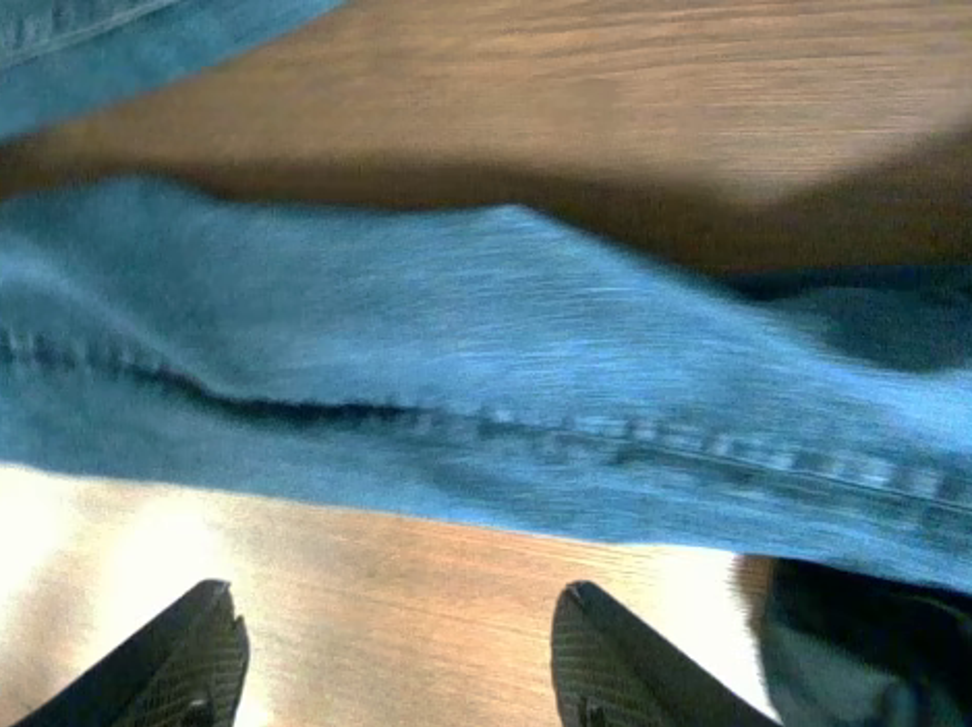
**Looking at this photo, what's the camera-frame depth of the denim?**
It's 27.7 cm away.

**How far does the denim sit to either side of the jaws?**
About 2.1 cm to the right.

